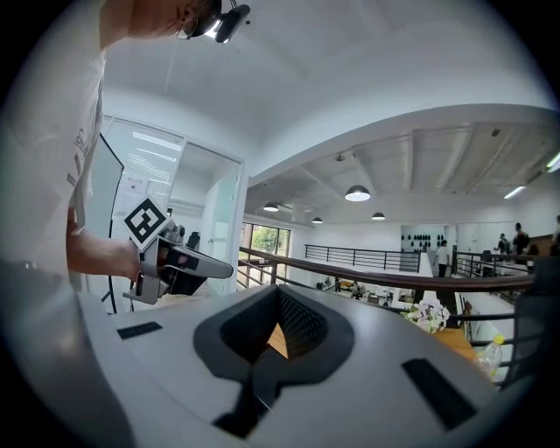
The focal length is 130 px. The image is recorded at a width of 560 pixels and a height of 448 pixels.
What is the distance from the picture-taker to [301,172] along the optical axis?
4.547 m

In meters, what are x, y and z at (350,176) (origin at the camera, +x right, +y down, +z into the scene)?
(2.500, -1.659, 4.333)

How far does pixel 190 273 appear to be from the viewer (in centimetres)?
17.4

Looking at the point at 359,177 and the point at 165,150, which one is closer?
the point at 165,150

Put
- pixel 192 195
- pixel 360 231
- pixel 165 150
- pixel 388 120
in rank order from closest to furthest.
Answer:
pixel 388 120
pixel 165 150
pixel 192 195
pixel 360 231

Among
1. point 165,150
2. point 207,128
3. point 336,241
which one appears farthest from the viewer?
point 336,241

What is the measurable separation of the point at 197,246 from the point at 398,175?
7.536 metres

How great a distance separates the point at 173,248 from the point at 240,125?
2632 mm

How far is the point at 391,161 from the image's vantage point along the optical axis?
3184mm

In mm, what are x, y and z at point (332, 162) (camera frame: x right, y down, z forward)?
(1567, -1851, 3741)

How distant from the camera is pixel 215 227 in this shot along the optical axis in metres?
2.376

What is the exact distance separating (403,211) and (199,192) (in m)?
8.313

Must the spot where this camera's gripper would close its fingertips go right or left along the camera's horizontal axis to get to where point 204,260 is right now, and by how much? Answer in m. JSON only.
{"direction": "left", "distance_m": 0.112}

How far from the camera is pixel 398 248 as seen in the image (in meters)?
4.884

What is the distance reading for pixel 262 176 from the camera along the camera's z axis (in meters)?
2.096

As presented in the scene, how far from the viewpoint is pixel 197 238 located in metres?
4.055

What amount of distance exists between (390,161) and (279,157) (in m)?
3.856

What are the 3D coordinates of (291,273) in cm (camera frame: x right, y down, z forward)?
(59.0, 292.6, 720.4)

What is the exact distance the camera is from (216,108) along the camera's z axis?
1701 millimetres

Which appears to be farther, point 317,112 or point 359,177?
point 359,177

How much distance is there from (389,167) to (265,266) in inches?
258.26

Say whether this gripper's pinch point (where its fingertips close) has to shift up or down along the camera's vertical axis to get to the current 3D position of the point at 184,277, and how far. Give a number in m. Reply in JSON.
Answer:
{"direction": "down", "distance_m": 0.042}

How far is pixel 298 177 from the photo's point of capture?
4.864 metres

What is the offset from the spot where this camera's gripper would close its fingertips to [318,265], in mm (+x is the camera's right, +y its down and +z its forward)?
(337, 331, 1002)

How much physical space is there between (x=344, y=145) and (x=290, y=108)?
133.6 cm

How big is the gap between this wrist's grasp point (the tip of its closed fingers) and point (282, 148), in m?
1.926

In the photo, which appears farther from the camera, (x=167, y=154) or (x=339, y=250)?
(x=339, y=250)
